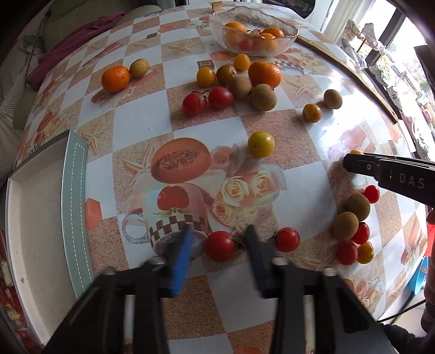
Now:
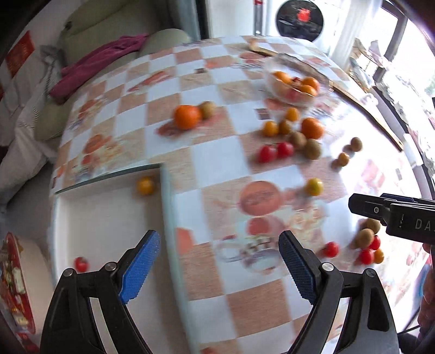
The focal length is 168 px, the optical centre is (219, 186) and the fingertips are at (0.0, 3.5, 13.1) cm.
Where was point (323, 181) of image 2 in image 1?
[277, 138]
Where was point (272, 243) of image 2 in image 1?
[190, 223]
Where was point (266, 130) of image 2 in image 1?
[200, 78]
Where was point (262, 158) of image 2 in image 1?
[186, 109]
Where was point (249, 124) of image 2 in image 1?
[185, 77]
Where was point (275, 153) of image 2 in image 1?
[205, 101]
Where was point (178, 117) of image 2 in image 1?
[104, 80]
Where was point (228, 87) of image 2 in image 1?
[174, 45]
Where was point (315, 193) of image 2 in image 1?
[260, 152]
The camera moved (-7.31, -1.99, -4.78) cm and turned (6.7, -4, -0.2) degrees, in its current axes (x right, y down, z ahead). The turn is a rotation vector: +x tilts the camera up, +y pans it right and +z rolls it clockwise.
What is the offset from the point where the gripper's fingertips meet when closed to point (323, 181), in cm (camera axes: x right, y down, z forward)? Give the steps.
In image 1: (277, 138)
Lens distortion: too large to triangulate
Depth by eye ~ 19.5 cm
Right of the camera ~ 14.0 cm
Down from the camera ~ -0.7 cm
Offset = (right, down, depth) - fingertips = (14.0, -0.7, 19.5) - (0.0, 3.5, 13.1) = (14.0, -4.2, 6.4) cm
Between the fingers? no
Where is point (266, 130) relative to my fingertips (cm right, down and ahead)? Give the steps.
In image 1: (200, 78)
Lens distortion: too large to triangulate
Depth by eye ~ 21.3 cm
Right of the camera ~ 6.4 cm
Down from the camera ~ -7.6 cm
Offset = (right, down, depth) - fingertips = (6.4, -7.6, 21.3) - (0.0, 3.5, 13.1) = (6.4, -11.1, 8.2) cm
Between the fingers? no
